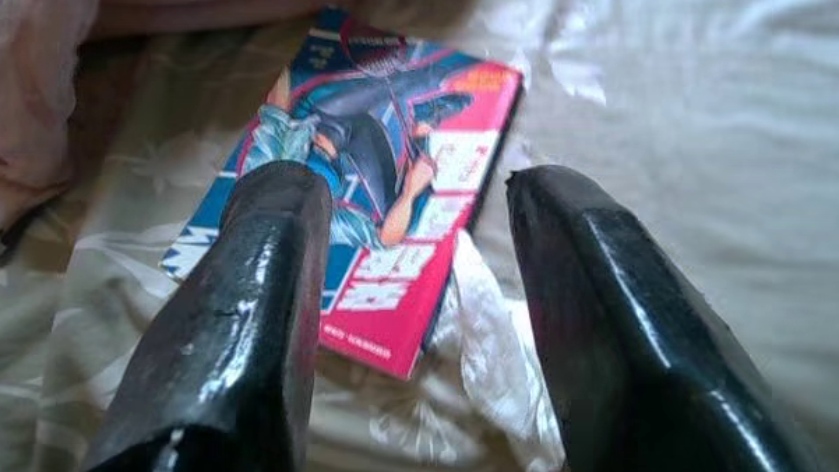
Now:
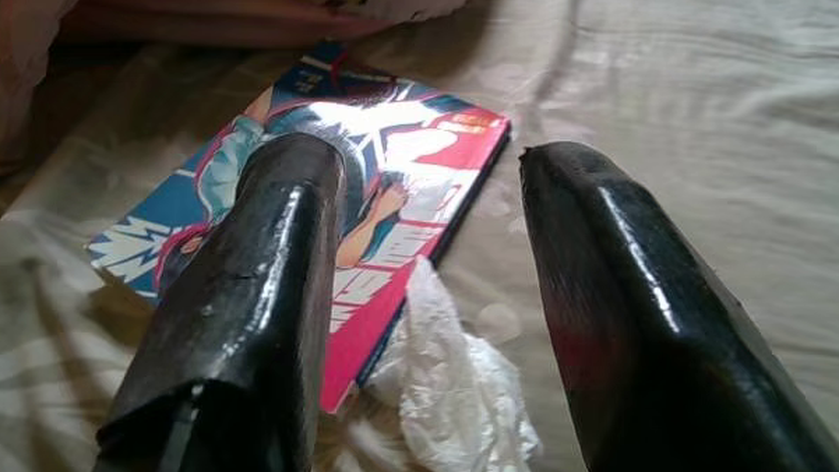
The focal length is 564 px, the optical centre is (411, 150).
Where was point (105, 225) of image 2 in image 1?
[168, 235]
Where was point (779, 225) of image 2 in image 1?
[779, 147]
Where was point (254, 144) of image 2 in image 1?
[284, 133]
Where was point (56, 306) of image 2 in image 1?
[146, 314]
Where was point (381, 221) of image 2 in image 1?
[417, 194]
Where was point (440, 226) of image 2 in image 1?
[471, 194]
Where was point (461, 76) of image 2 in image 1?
[466, 22]
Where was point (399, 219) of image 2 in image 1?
[433, 191]
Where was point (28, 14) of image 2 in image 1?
[47, 53]
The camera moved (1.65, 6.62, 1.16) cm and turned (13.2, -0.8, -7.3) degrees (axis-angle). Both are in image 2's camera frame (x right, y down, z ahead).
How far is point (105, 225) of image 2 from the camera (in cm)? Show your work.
Same point in image 1: (168, 235)
Lens distortion: small
With the camera's turn undone = (168, 235) rotated by (-13.2, 0.8, 7.3) degrees = (146, 340)
Shift in y = 340 - 225 = 115 px
Pixels from centre = 340 - 150 = 190 px
Depth = (focal length · move down - pixels from centre · move ahead) / shift = (564 · 6.62 - 190 · 1.16) / 115 = (3733.68 - 220.4) / 115 = 3513.28 / 115 = 30.6 cm
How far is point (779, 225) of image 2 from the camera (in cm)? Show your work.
Same point in image 1: (779, 147)
Lens distortion: small
With the camera's turn undone = (779, 147) rotated by (-13.2, 0.8, 7.3) degrees = (793, 330)
Shift in y = 330 - 225 = 105 px
Pixels from centre = 330 - 150 = 180 px
Depth = (focal length · move down - pixels from centre · move ahead) / shift = (564 · 6.62 - 180 · 1.16) / 105 = (3733.68 - 208.8) / 105 = 3524.88 / 105 = 33.6 cm
